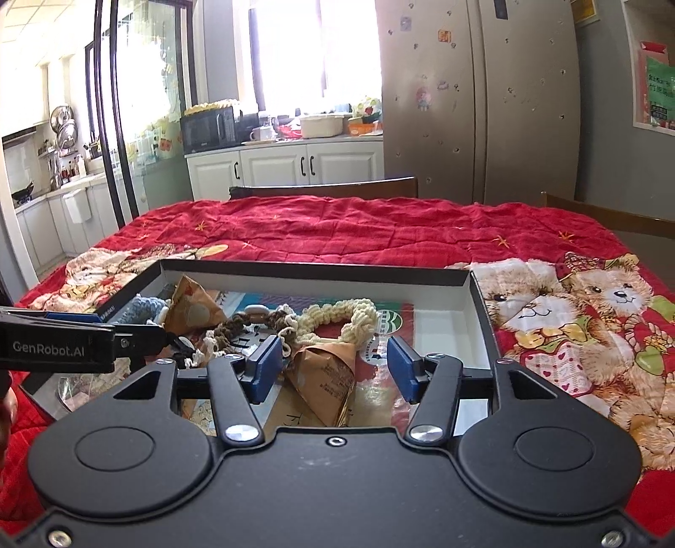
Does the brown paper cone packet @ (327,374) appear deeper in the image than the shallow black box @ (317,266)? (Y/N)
N
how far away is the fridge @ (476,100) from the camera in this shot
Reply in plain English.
The fridge @ (476,100) sits about 106.3 cm away.
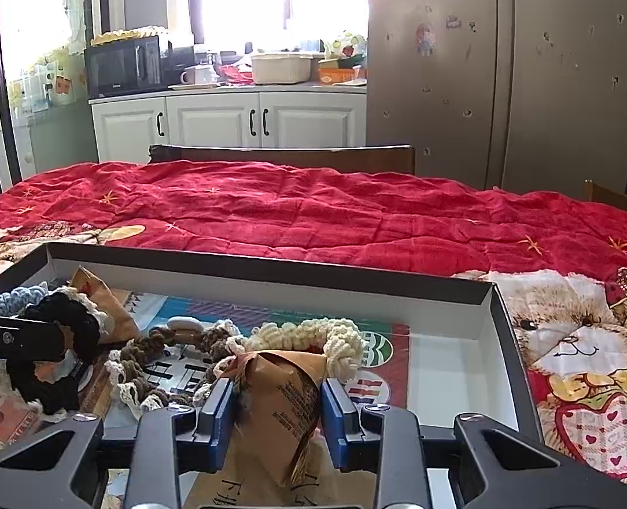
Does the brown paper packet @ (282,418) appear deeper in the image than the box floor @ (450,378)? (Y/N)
N
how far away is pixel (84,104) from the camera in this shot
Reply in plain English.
Pixel (84,104) sits about 192.7 cm away.
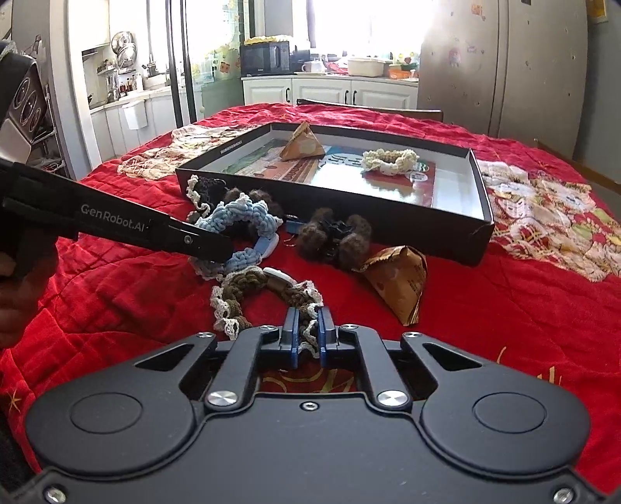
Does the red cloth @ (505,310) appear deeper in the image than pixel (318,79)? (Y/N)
N
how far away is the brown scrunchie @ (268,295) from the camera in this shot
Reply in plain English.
The brown scrunchie @ (268,295) sits about 18.5 cm away.
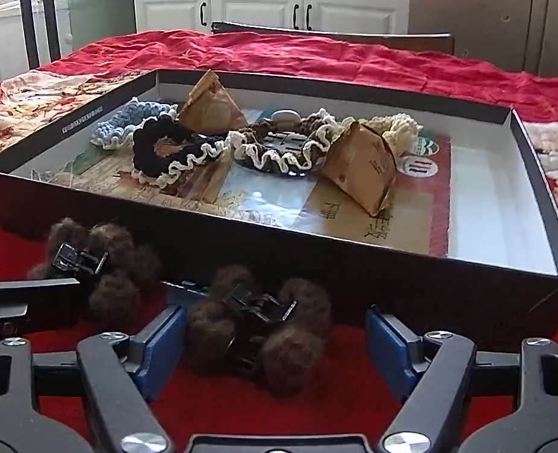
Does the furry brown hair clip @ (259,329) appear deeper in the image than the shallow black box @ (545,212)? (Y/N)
N
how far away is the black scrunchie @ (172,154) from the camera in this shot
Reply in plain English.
The black scrunchie @ (172,154) sits about 26.1 cm away.
